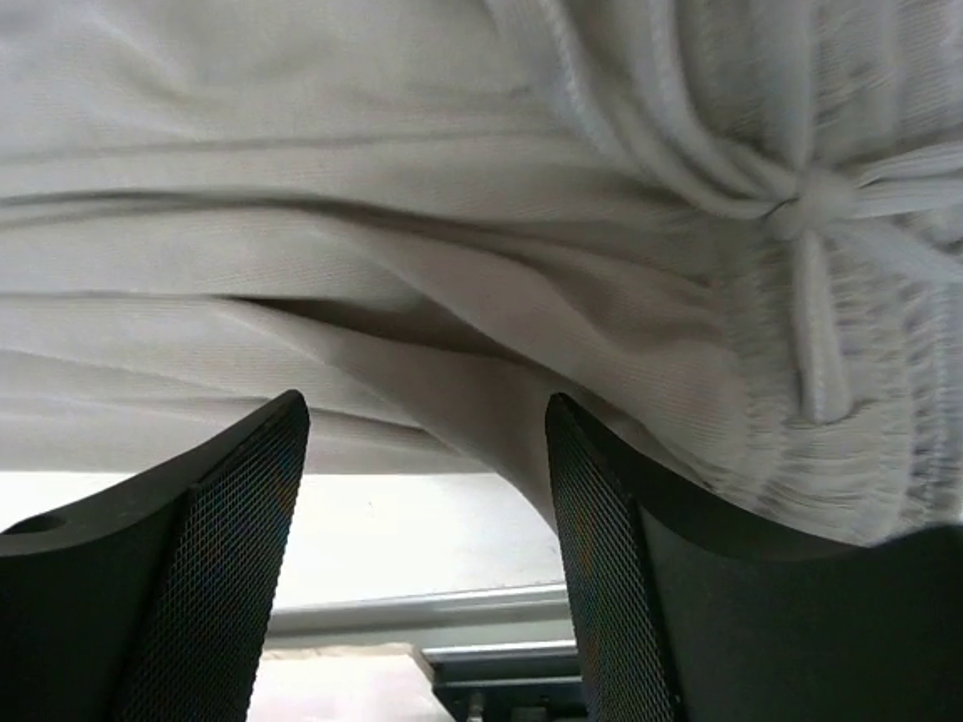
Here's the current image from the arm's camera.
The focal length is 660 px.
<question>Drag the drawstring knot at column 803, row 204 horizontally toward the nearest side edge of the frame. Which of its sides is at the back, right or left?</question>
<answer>left</answer>
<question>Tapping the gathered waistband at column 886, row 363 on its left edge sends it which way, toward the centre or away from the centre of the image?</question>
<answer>away from the centre</answer>
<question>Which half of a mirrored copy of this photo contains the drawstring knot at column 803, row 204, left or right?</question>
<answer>left</answer>
